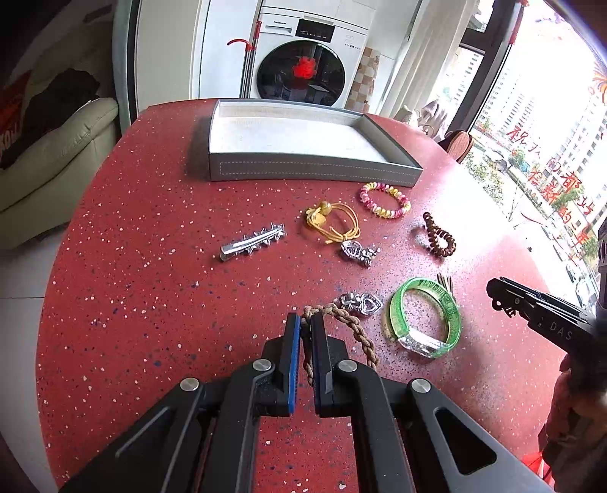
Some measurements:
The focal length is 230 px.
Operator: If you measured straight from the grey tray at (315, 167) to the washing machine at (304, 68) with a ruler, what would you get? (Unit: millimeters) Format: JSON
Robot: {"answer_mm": 1153}
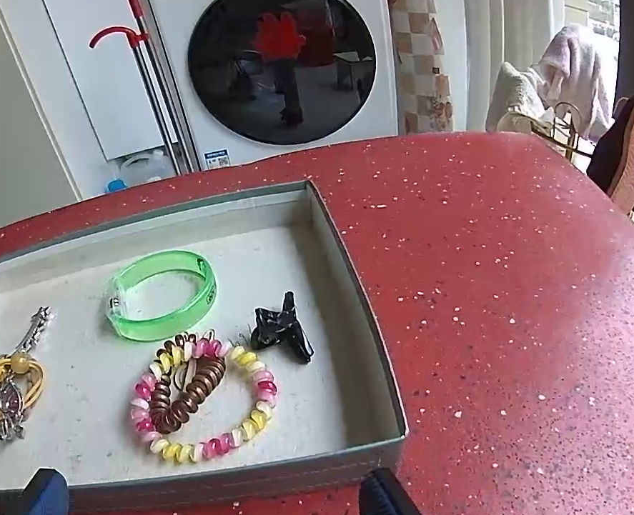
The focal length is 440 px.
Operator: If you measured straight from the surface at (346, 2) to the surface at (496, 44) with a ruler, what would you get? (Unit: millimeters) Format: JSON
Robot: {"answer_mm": 393}
